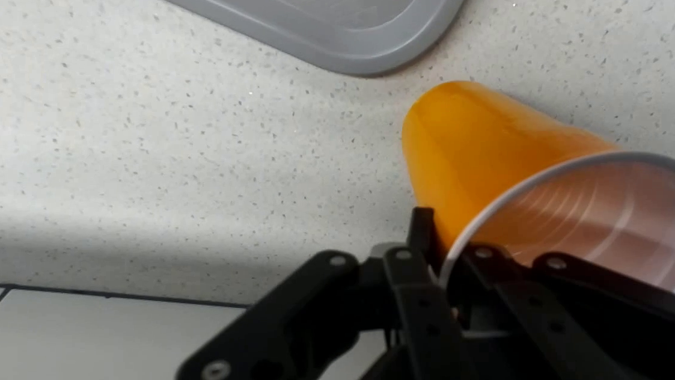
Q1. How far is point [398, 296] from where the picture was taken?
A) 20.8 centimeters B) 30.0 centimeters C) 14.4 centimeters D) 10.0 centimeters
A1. D

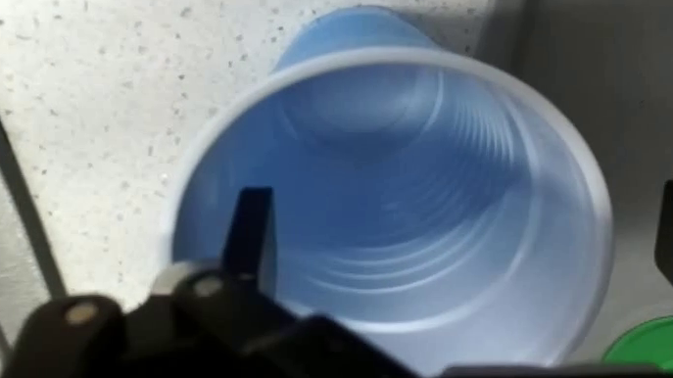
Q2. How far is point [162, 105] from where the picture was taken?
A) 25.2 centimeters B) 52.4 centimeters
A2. A

